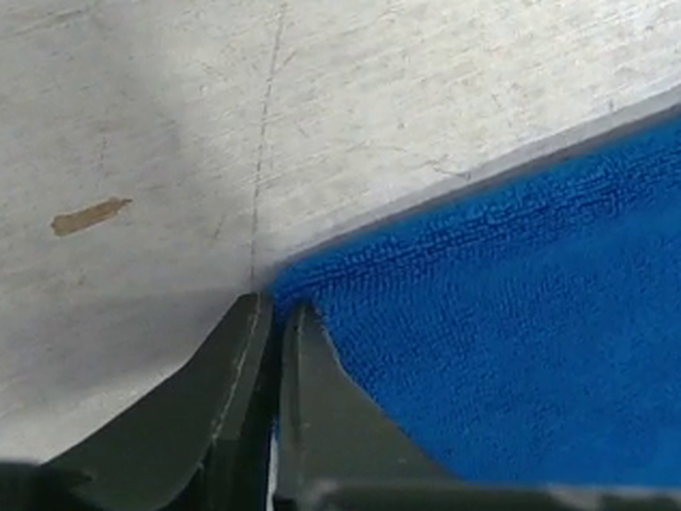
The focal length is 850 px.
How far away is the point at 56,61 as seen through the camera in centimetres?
11.6

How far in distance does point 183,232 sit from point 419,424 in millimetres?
71

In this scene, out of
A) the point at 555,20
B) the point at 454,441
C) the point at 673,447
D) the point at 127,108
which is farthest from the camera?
the point at 673,447

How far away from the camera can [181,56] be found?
123 mm

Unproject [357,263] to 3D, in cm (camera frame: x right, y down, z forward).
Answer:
(0.3, 0.1, 15.3)

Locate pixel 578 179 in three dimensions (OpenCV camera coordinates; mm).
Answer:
(45, -15, 163)

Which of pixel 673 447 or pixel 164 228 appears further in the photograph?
pixel 673 447

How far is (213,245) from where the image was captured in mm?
142

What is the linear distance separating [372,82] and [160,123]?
3.6 cm

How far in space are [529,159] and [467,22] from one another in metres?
0.033

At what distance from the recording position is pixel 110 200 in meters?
0.130

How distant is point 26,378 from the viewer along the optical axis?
0.140m

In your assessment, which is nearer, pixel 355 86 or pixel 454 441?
pixel 355 86

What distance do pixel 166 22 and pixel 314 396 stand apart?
0.192 ft

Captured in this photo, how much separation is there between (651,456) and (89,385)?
0.479 ft

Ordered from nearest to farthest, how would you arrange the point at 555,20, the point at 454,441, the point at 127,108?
the point at 127,108
the point at 555,20
the point at 454,441

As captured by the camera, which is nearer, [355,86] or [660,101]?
[355,86]

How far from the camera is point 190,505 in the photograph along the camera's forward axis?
0.063 metres

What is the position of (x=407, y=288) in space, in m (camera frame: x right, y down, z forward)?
(0.012, 0.006, 0.160)

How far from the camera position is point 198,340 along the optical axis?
0.151 m

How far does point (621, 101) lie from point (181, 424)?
0.368 ft

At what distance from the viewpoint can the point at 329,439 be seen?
0.282ft

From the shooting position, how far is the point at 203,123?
0.426ft
